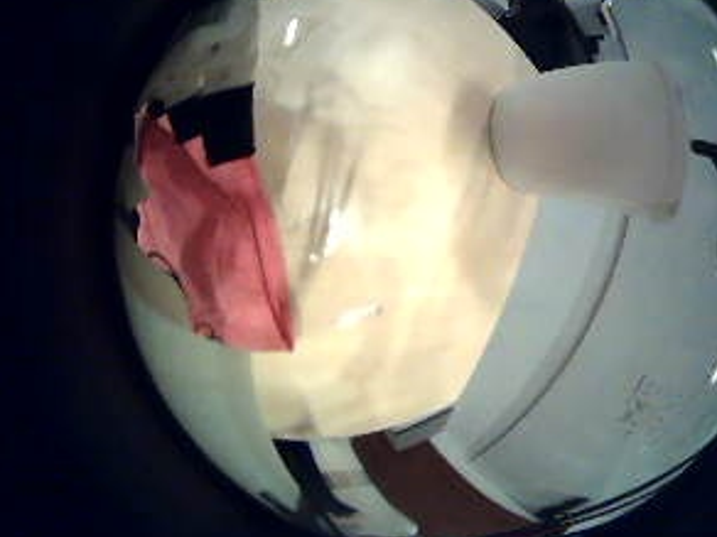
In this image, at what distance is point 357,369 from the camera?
24.9cm

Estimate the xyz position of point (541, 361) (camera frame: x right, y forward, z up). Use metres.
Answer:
(0.679, 0.494, -0.467)

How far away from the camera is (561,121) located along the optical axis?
5.2cm

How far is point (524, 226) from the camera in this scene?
210 millimetres

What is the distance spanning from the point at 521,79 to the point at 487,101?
0.339 feet

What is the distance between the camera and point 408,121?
12.7 cm

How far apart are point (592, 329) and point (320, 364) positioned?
80.7 centimetres

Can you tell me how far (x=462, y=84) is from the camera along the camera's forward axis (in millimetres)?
107

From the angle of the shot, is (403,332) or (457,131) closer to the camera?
(457,131)

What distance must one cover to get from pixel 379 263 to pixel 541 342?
32.23 inches

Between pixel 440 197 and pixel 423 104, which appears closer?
pixel 423 104

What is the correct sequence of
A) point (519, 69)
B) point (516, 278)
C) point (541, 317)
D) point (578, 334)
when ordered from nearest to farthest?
1. point (519, 69)
2. point (578, 334)
3. point (541, 317)
4. point (516, 278)

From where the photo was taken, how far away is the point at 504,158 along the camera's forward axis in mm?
134

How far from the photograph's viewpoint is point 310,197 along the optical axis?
0.488 ft

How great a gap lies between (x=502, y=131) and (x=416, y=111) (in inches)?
4.08

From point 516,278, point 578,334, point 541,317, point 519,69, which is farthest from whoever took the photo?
point 516,278

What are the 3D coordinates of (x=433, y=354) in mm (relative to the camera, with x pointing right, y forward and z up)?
(107, 279, -144)

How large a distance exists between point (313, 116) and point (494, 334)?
1019 mm

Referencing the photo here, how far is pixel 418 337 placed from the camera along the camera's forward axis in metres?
0.249

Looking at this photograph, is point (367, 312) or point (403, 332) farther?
point (403, 332)

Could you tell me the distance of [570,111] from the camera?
0.128ft

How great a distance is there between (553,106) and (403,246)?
20.3cm

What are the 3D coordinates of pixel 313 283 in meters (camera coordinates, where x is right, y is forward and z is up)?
(-0.042, 0.183, -0.014)
